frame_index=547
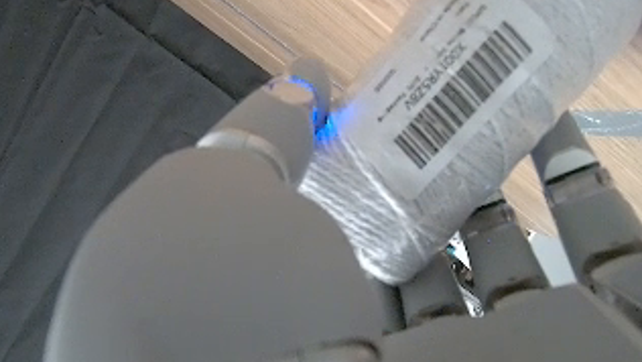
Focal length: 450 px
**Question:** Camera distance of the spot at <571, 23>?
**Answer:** 10.3 centimeters

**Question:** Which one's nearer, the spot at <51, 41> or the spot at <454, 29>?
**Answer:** the spot at <454, 29>

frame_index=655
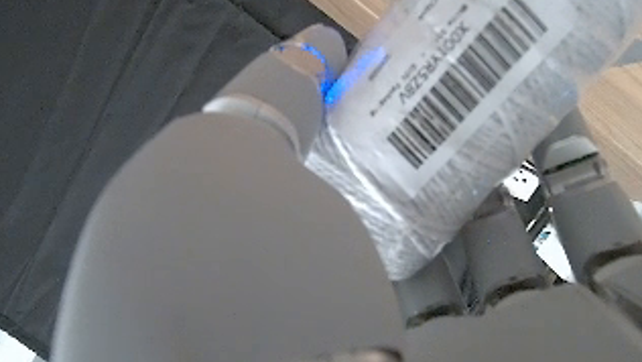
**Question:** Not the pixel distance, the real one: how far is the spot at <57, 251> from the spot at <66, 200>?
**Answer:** 10.0 centimeters

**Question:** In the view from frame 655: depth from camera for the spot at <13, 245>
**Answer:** 90.2 centimeters

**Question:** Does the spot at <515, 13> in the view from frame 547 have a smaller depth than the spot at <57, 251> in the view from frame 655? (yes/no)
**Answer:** yes

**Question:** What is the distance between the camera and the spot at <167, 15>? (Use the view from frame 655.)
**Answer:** 80.9 centimeters

